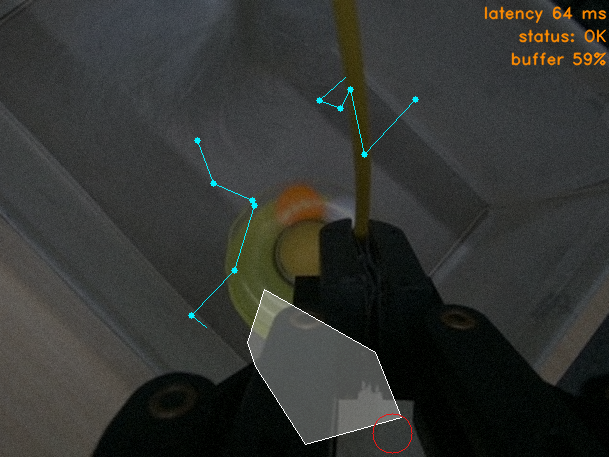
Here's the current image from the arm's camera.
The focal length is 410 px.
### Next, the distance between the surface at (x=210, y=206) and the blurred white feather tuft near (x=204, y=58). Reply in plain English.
They're about 14.6 centimeters apart.

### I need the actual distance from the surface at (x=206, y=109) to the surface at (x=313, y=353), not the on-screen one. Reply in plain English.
Roughly 36.4 centimeters in a straight line.

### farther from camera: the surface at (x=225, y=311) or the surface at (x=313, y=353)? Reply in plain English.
The surface at (x=225, y=311) is deeper.

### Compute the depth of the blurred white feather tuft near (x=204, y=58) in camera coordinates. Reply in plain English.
40.0 centimeters from the camera.

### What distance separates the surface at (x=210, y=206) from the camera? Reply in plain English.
Approximately 37.9 centimeters.

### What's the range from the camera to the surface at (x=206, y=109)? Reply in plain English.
The depth is 39.3 centimeters.

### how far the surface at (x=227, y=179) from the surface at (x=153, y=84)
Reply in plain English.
They're about 11.5 centimeters apart.

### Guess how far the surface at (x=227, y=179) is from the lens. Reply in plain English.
The surface at (x=227, y=179) sits about 38.4 centimeters away.

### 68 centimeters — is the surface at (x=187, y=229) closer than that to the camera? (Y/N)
Y

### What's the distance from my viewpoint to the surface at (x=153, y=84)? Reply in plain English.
It's 39.2 centimeters away.

